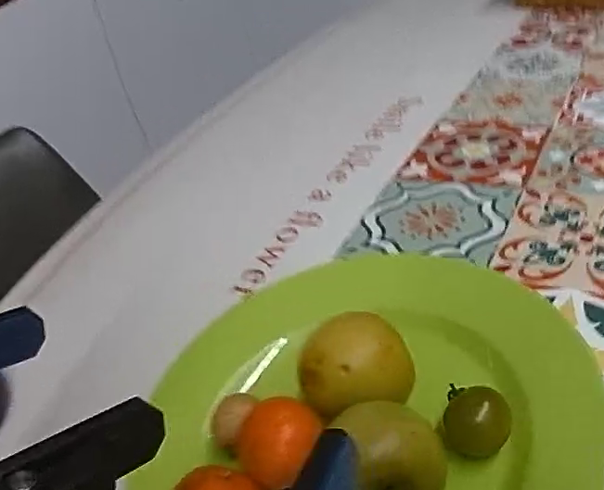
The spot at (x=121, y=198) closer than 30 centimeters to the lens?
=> no
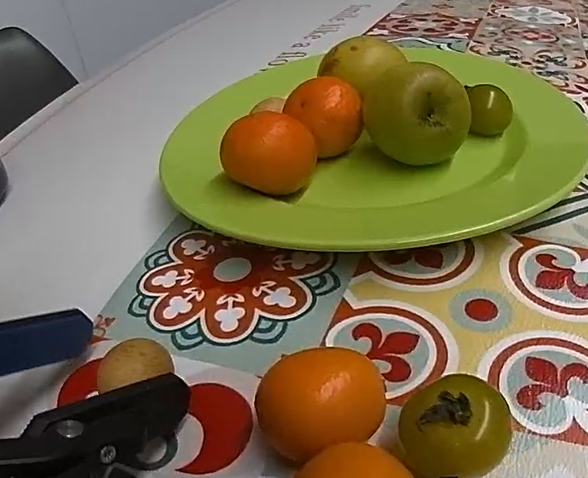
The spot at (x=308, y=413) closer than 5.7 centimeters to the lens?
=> no
